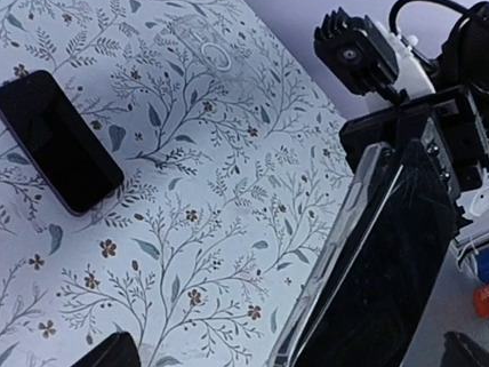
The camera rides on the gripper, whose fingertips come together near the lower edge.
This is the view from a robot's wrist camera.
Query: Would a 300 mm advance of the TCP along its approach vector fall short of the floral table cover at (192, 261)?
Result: No
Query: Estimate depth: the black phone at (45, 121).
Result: 313 mm
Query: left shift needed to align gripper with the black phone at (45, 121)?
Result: Yes
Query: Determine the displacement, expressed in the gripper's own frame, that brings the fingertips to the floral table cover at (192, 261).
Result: Left 95 mm, down 162 mm and forward 232 mm
